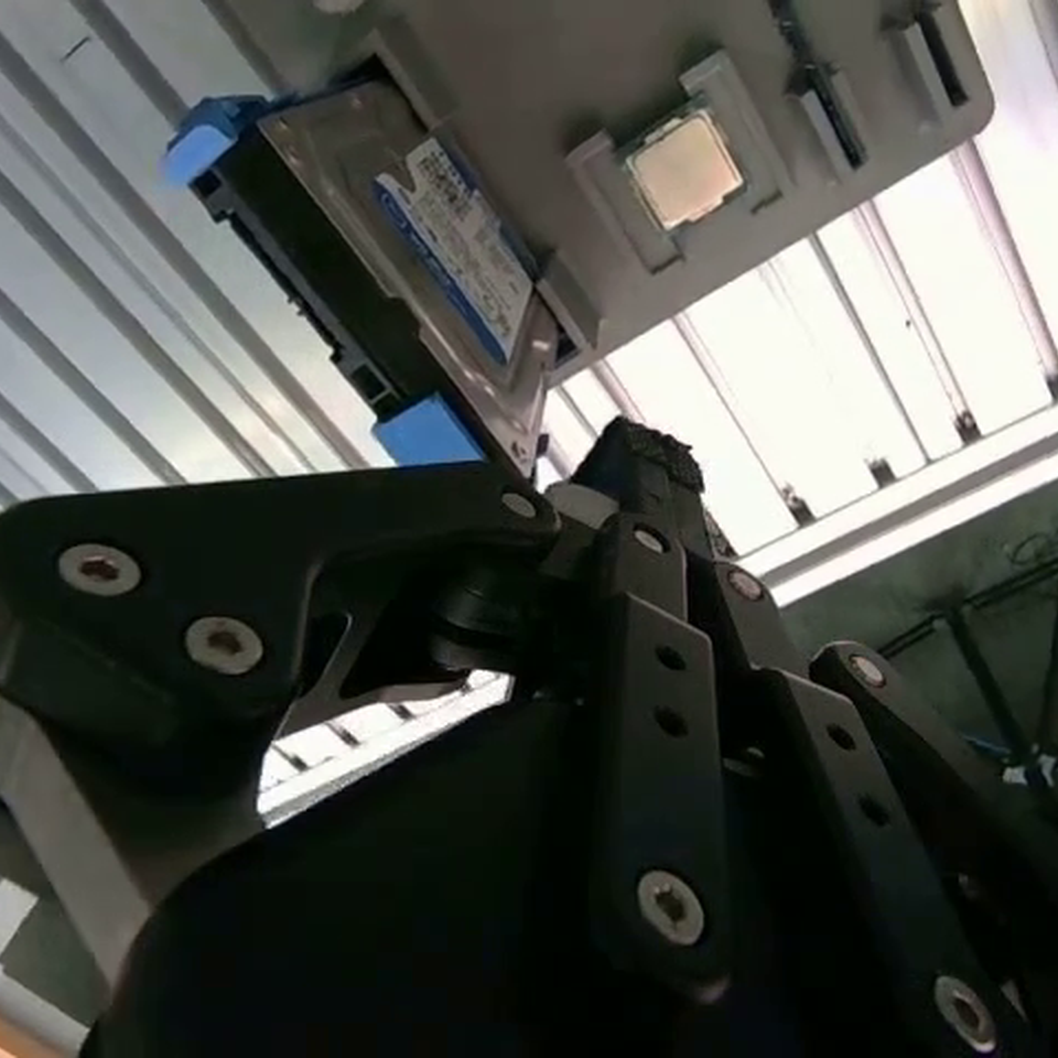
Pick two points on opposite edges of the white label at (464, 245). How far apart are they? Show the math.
Real size: about 5.9 cm
Edge pixels: (406, 160), (521, 326)
Size in the image = sqrt((521 - 406)^2 + (326 - 160)^2) = 202 px
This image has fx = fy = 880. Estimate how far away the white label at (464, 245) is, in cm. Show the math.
Distance = focal length * real size / size in the image = 880 * 5.9 / 202 = 25.7 cm
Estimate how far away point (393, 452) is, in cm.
21.7
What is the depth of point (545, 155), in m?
0.320
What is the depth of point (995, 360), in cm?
36.2
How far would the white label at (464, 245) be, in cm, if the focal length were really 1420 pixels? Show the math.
Distance = focal length * real size / size in the image = 1420 * 5.9 / 202 = 41.5 cm
